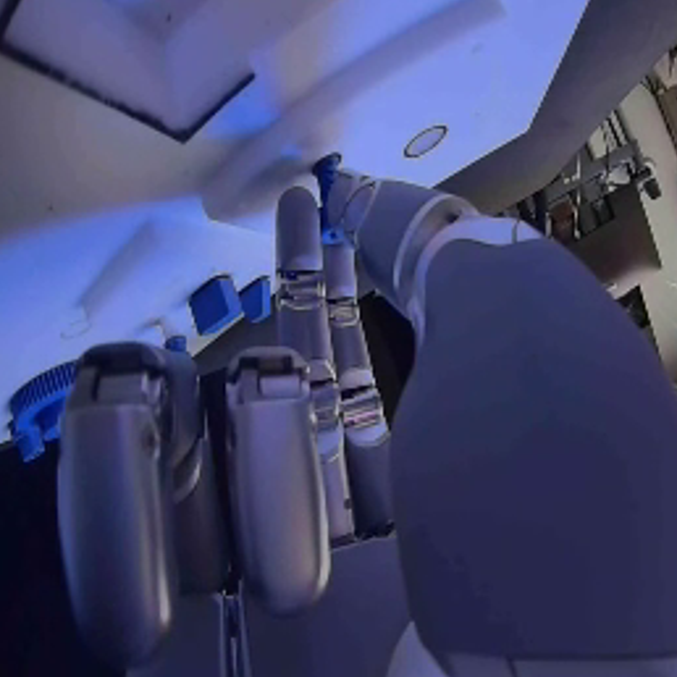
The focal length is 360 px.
quick q: the spot at pixel (531, 38) farther from cam than the spot at pixel (465, 30)? Answer: Yep
How far is the spot at pixel (358, 35) from where the picture was taken? Answer: Around 0.080 m.
How far off is the spot at pixel (135, 140) from whoever took this picture? Answer: Looks like 0.077 m.
Please tell me the depth of the spot at pixel (620, 261) as seen from the camera. Answer: Around 1.064 m.
How far is the spot at pixel (208, 224) from where the picture was taken? Answer: Depth: 0.133 m.
The spot at pixel (654, 19) — depth? Answer: Close to 0.114 m.
